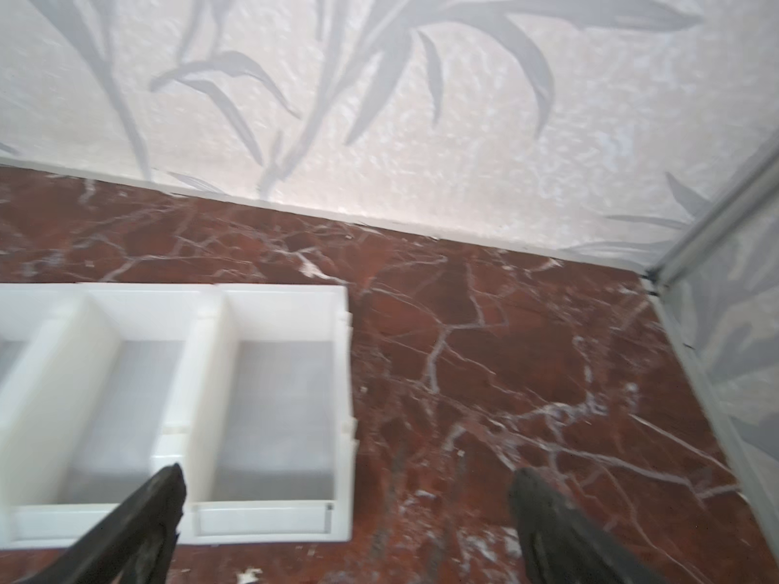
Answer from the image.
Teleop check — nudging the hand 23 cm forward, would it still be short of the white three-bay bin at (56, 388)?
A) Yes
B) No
B) No
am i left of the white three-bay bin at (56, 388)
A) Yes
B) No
B) No
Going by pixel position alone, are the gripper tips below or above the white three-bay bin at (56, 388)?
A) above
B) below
B) below
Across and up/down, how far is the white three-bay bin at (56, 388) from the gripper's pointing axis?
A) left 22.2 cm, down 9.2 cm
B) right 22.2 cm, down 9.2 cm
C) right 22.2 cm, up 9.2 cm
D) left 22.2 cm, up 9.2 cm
A) left 22.2 cm, down 9.2 cm
